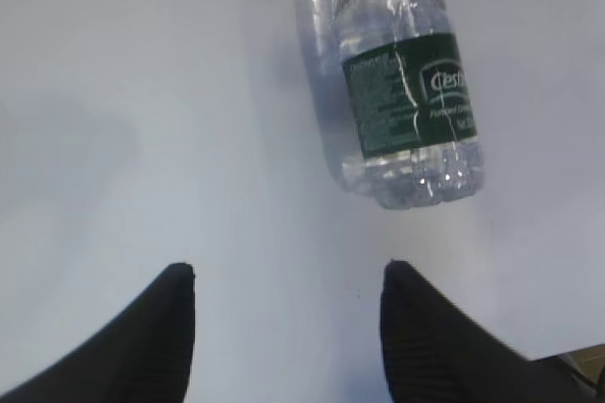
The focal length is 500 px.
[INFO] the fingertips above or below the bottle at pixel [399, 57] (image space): Below
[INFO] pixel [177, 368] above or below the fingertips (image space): Below
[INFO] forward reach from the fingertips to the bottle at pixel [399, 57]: 0.14 m
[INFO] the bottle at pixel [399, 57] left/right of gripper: Right
